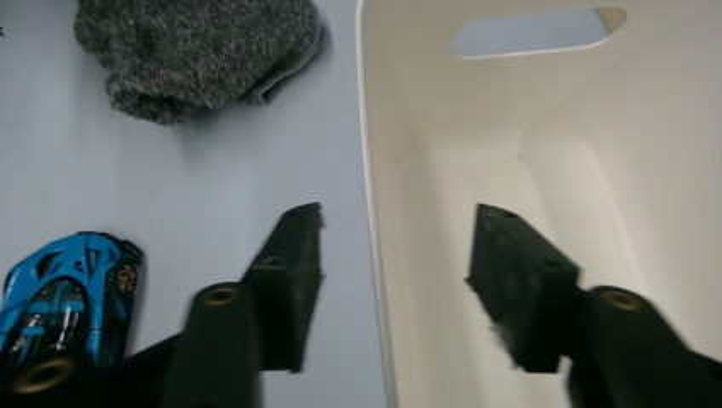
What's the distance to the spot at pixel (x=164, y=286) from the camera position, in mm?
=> About 242 mm from the camera.
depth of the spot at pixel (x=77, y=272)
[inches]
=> I'd say 8.9 in.
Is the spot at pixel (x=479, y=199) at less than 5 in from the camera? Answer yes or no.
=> no
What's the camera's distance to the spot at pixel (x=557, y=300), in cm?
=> It's roughly 7.0 cm from the lens.
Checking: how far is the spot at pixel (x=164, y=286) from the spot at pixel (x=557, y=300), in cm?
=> 24.2 cm or so.
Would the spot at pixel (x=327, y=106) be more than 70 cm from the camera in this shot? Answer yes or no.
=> no
